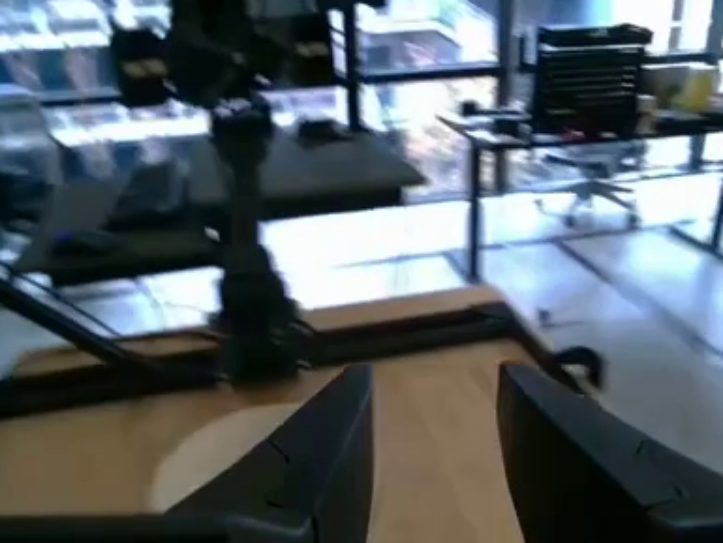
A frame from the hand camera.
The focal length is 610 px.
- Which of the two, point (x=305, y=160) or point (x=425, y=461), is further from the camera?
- Point (x=305, y=160).
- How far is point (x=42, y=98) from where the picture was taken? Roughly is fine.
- Around 3.5 m.
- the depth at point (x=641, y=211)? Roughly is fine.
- Around 3.8 m.
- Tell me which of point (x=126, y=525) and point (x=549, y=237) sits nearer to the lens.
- Point (x=126, y=525).
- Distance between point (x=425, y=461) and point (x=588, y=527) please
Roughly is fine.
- Around 0.6 m.
